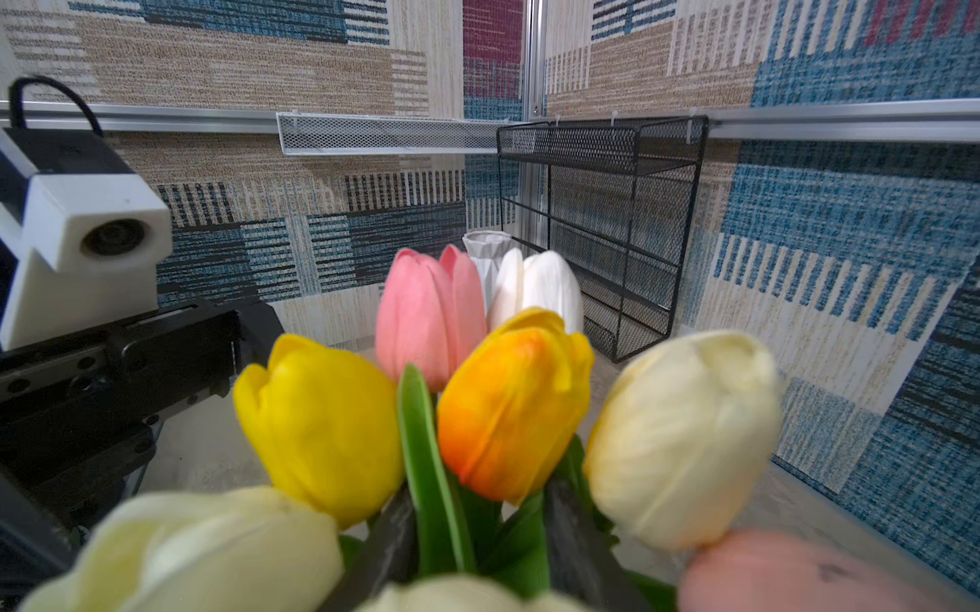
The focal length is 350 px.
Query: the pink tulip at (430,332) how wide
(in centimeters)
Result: 3.4cm
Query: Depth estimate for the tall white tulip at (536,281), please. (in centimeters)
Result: 11.7cm
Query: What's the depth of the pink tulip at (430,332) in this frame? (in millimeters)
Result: 99mm
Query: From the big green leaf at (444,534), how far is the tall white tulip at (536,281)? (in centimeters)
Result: 7.3cm
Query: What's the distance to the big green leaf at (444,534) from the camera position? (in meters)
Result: 0.079m
